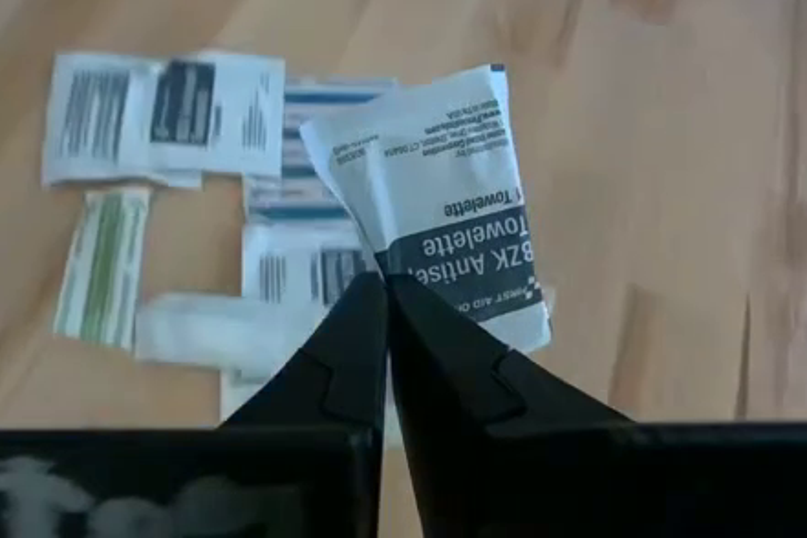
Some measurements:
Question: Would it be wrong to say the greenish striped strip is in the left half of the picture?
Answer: no

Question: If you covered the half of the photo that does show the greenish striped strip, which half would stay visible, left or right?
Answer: right

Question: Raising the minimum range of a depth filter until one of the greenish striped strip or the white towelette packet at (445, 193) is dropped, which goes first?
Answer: the white towelette packet

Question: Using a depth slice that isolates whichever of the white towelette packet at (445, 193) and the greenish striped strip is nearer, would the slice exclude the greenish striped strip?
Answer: yes

